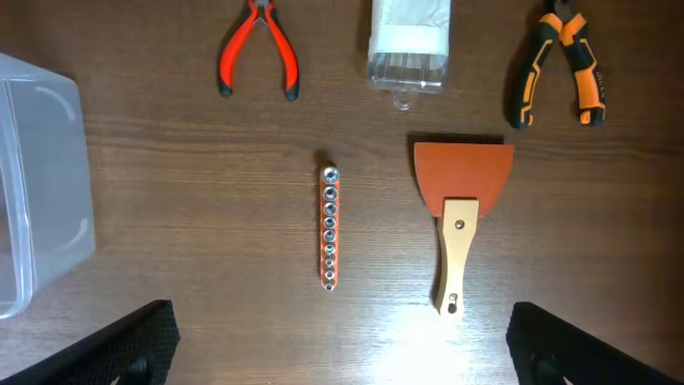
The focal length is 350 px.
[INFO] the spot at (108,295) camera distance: 0.336 metres
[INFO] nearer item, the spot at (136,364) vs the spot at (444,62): the spot at (136,364)
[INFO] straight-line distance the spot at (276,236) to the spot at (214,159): 0.094 metres
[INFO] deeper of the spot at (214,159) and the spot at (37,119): the spot at (214,159)
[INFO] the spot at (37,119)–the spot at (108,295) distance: 0.176 metres
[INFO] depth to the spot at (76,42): 0.300 metres
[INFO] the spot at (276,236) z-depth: 0.340 metres
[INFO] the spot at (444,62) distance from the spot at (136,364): 0.293 metres
